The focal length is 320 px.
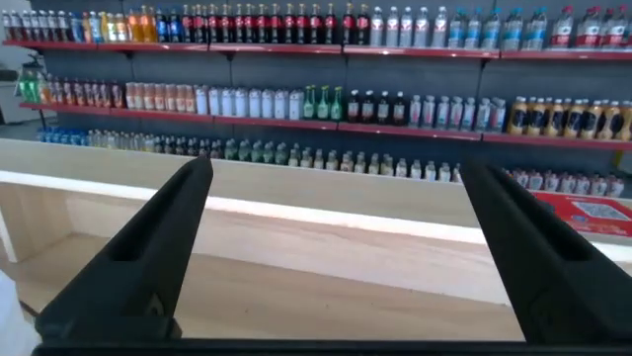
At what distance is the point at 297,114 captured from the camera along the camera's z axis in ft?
5.94

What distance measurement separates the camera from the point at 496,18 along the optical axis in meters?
1.47

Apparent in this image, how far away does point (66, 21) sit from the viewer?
6.574 ft

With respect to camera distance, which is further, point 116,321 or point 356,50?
point 356,50

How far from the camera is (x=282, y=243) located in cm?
54.7

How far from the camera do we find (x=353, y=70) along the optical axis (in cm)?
178.4

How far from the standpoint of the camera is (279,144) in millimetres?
1980

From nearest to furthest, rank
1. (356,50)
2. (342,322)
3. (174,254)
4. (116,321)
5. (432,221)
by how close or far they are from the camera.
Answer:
(116,321)
(174,254)
(432,221)
(342,322)
(356,50)

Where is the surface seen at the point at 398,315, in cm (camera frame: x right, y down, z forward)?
(11.8, 20.0, 46.6)

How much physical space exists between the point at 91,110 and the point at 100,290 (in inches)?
100.19

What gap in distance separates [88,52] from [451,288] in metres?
2.53

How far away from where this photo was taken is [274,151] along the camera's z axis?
2.02m

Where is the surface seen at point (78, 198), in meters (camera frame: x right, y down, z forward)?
(-0.457, 0.042, 0.622)

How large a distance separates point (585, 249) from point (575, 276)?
12 mm

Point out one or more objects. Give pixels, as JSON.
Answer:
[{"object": "drink shelves", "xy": [295, 99]}]

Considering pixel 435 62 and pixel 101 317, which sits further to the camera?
pixel 435 62

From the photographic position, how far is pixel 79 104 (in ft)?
7.06

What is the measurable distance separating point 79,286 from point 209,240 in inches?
21.17
